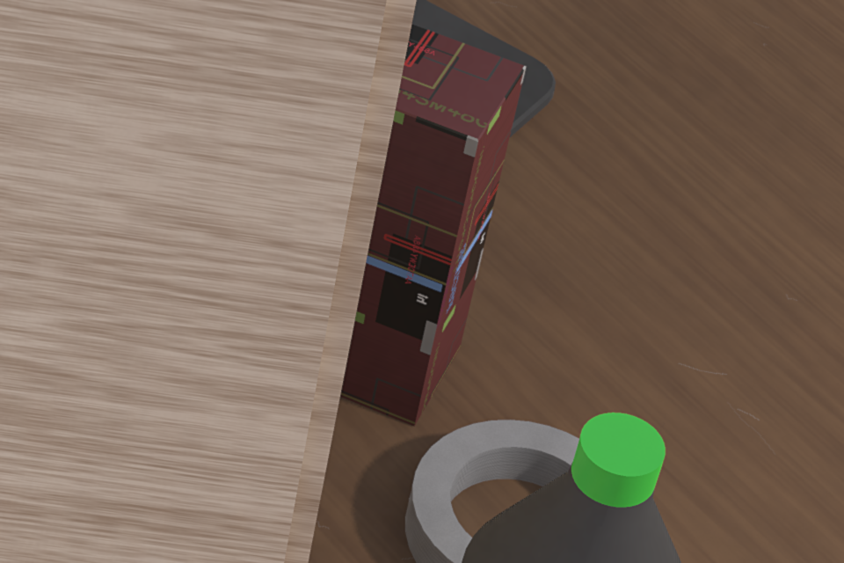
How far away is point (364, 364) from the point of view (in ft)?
4.159

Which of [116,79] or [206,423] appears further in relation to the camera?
[206,423]

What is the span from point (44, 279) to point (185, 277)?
0.136 feet

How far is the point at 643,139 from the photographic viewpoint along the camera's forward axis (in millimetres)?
1488

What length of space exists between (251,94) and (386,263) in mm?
549

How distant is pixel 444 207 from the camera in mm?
1183

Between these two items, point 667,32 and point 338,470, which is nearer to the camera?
point 338,470

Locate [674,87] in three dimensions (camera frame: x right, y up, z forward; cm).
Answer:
(15.7, 12.0, 153.1)

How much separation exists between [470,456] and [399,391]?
5.7cm

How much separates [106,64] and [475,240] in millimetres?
591

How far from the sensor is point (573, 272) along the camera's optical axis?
1.390 metres

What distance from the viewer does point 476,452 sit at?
4.076 ft

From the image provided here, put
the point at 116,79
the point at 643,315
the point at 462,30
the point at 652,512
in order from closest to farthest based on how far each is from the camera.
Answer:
1. the point at 116,79
2. the point at 652,512
3. the point at 643,315
4. the point at 462,30

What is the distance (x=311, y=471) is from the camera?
2.555 ft

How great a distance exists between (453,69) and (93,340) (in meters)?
0.479

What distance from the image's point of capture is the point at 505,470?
1261 millimetres

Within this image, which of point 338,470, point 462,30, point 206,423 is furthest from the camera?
point 462,30

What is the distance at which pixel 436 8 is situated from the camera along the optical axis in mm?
1535

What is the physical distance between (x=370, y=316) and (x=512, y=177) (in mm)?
227

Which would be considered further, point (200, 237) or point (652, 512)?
point (652, 512)

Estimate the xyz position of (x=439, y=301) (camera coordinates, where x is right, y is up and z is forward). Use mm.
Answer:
(8, -10, 1222)

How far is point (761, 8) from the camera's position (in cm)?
160.8

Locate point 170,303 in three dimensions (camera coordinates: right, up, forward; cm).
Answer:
(-7.4, -0.6, 72.7)
